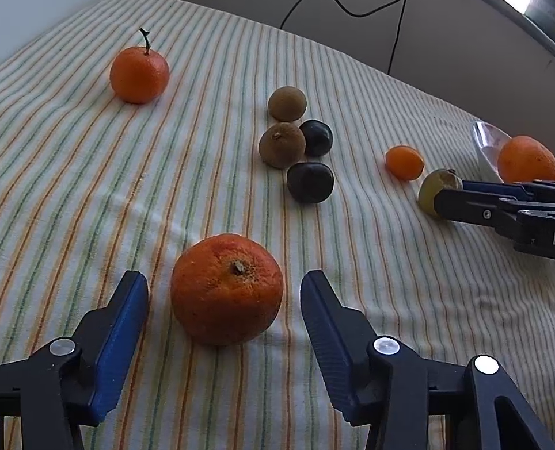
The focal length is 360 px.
The camera sees point [507, 191] at a depth of 20.2 centimeters.
From the lens, point [110, 394] is about 7.1 centimeters away.
As far as I can tell, point [163, 92] is 20.9 centimeters from the camera.
